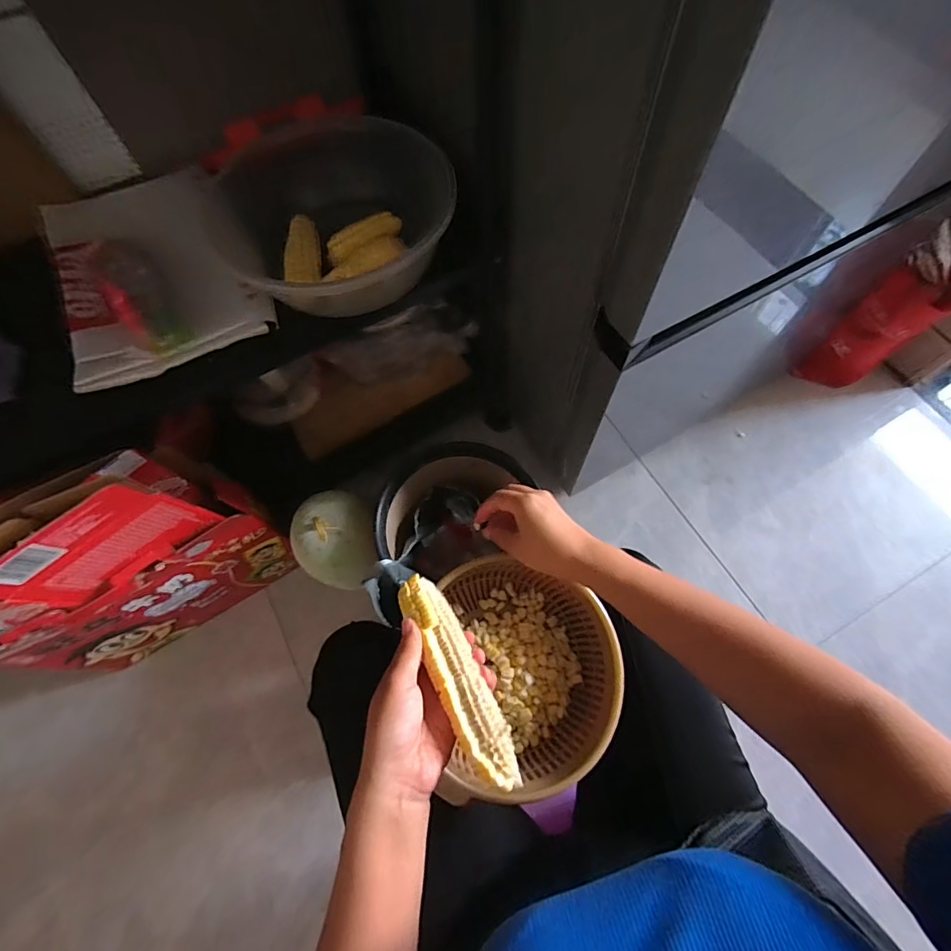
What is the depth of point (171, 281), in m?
0.594
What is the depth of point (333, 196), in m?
0.566
